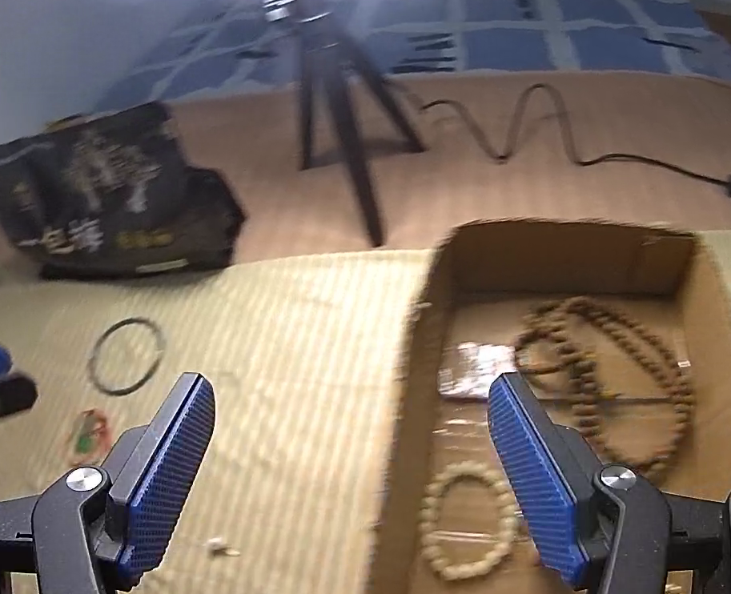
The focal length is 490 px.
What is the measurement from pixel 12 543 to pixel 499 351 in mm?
275

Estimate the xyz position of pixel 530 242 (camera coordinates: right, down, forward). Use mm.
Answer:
(100, -32, 286)

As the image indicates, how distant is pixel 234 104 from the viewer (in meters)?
0.569

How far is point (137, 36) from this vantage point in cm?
78.8

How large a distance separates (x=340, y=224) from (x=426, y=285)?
0.510ft

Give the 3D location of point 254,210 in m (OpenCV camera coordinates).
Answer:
(-0.101, -0.078, 0.435)

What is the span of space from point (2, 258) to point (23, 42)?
35.7 cm

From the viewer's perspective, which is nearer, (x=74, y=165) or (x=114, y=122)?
(x=114, y=122)

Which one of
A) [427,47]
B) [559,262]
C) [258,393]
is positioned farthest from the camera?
[427,47]

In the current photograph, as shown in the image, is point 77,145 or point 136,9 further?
point 136,9

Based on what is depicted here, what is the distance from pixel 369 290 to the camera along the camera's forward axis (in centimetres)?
35.2

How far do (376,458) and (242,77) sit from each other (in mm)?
554

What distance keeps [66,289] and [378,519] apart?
376mm

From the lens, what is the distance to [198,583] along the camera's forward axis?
248 millimetres

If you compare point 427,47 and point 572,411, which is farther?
point 427,47

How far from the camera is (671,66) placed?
18.42 inches

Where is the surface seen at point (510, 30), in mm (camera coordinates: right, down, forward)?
(201, -356, 579)

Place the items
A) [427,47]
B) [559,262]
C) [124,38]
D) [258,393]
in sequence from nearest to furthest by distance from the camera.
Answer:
[559,262] < [258,393] < [427,47] < [124,38]

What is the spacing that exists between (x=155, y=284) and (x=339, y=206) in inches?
6.87

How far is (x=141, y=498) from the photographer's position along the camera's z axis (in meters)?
0.072

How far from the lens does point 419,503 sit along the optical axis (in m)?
0.246

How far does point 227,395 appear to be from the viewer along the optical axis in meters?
0.323

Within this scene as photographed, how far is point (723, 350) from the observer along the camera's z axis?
0.708 feet
